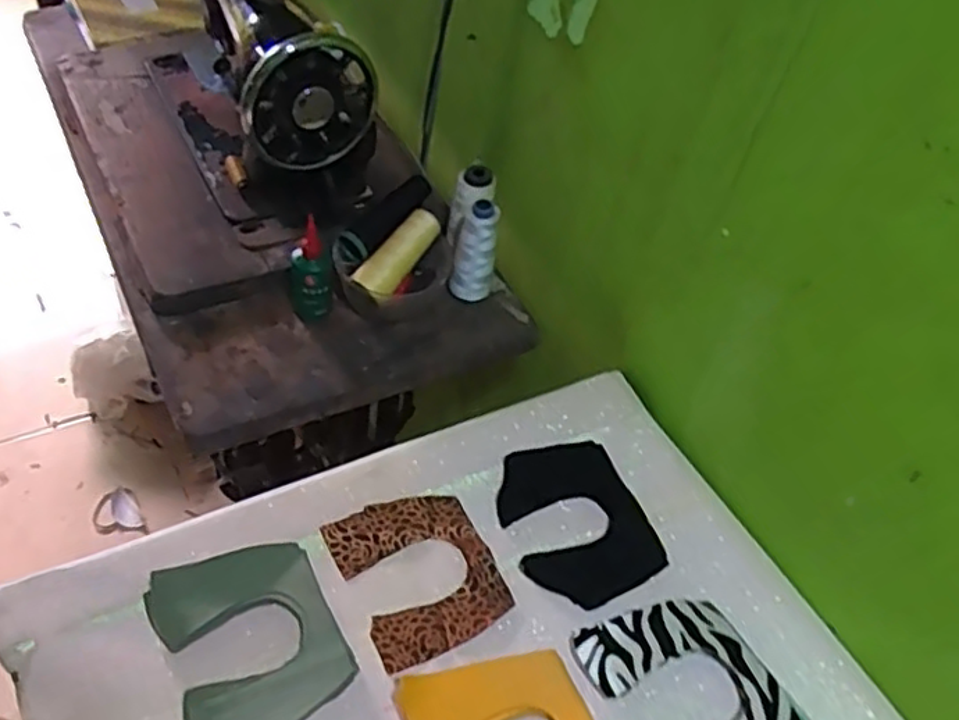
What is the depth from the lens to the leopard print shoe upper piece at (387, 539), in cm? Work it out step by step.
Opposite edges: (374, 504), (447, 653)
Physical size across the line of sight ≈ 13.8 cm
Apparent size = √((447 − 374)² + (653 − 504)²) = 166 px
Focal length ≈ 820 px
Depth = focal length × physical size ÷ apparent size = 820 × 13.8 ÷ 166 = 68.2 cm
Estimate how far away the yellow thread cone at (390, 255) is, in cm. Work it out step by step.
Opposite edges: (438, 219), (365, 293)
Physical size across the line of sight ≈ 10.7 cm
Apparent size = √((438 − 365)² + (293 − 219)²) = 104 px
Depth = focal length × physical size ÷ apparent size = 820 × 10.7 ÷ 104 = 84.4 cm
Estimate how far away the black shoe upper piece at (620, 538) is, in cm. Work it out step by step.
Opposite edges: (525, 450), (613, 600)
Physical size across the line of sight ≈ 15.3 cm
Apparent size = √((613 − 525)² + (600 − 450)²) = 174 px
Depth = focal length × physical size ÷ apparent size = 820 × 15.3 ÷ 174 = 72.1 cm
